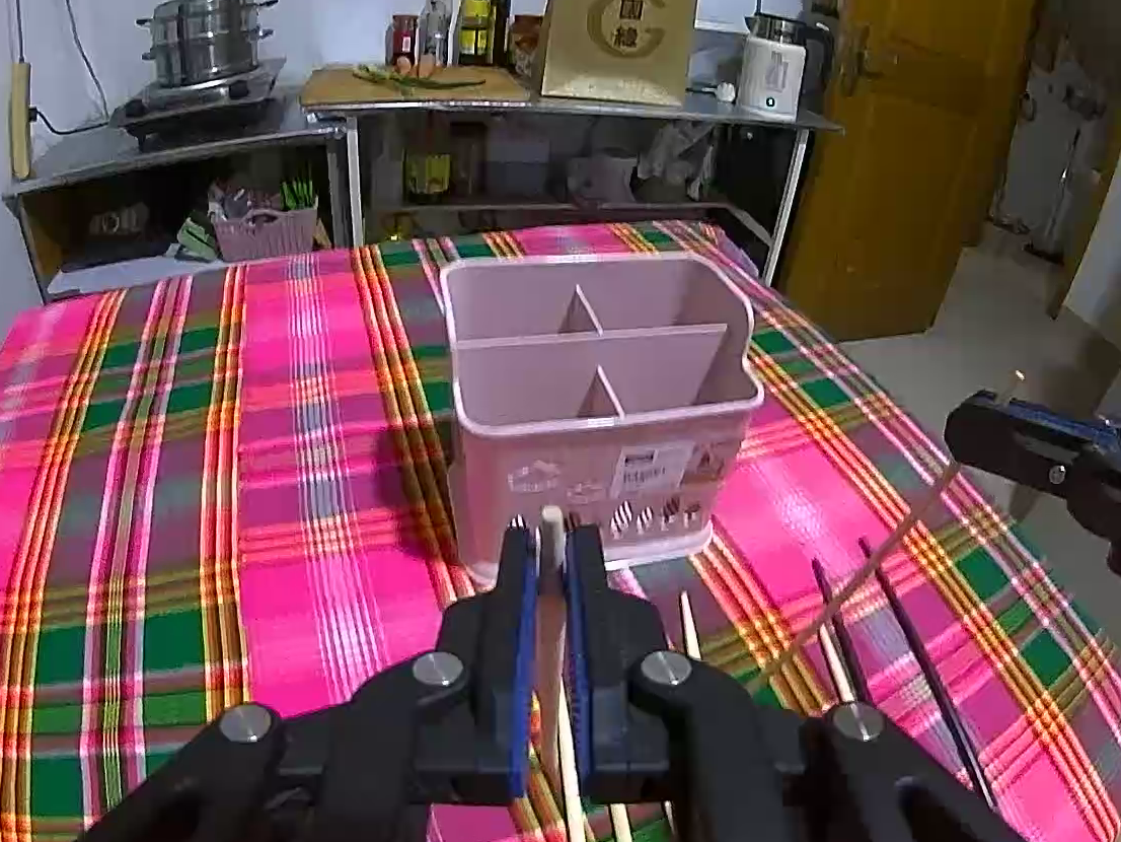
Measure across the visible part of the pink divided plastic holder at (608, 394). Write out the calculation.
Physical span ≈ 16.9 cm
Opposite edges: (598, 257), (610, 566)
Span in pixels = √((610 − 598)² + (566 − 257)²) = 309 px
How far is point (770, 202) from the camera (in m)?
1.497
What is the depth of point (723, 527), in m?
0.361
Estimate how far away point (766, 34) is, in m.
1.150
